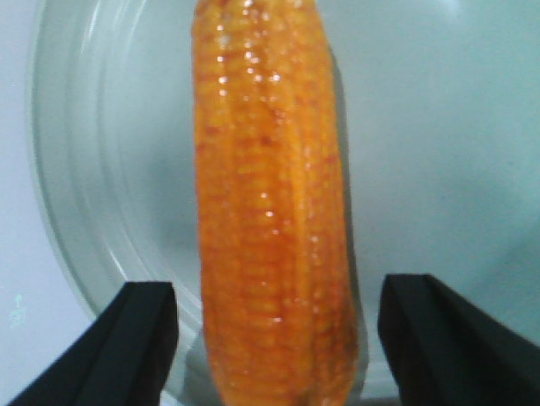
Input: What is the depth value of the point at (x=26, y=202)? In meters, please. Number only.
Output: 0.19
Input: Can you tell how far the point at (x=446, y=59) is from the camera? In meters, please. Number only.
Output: 0.13
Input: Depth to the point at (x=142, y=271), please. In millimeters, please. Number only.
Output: 161
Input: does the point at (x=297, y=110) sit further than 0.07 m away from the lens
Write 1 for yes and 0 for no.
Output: 1
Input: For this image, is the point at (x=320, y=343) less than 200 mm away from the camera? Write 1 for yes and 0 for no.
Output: 1
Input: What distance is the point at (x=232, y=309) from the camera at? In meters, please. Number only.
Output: 0.11
